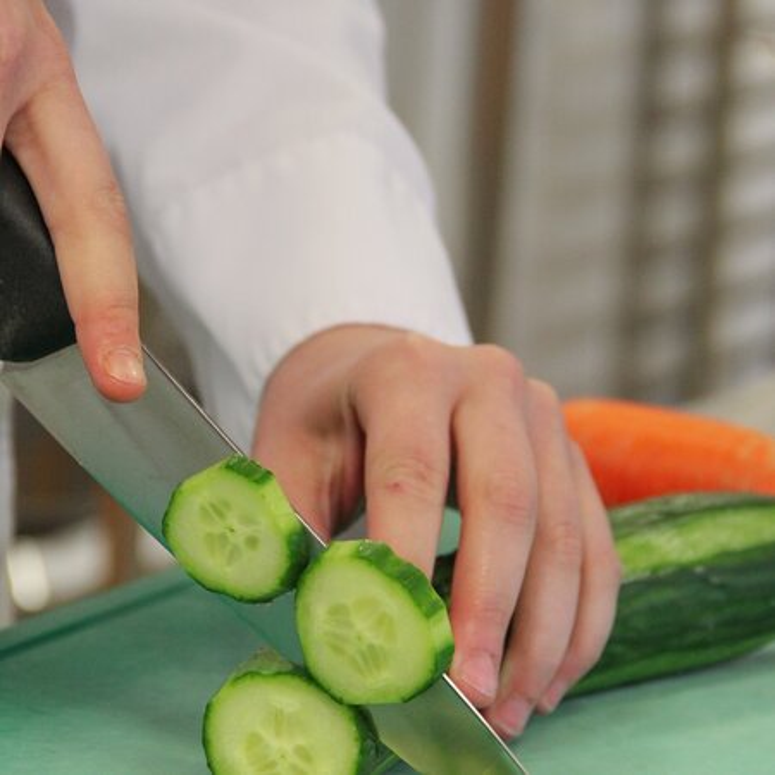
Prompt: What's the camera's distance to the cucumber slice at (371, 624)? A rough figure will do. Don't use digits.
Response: Sixty-five centimetres.

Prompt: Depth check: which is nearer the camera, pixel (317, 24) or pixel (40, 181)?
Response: Pixel (40, 181).

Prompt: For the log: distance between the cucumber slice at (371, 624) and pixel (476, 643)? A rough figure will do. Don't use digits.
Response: Six centimetres.

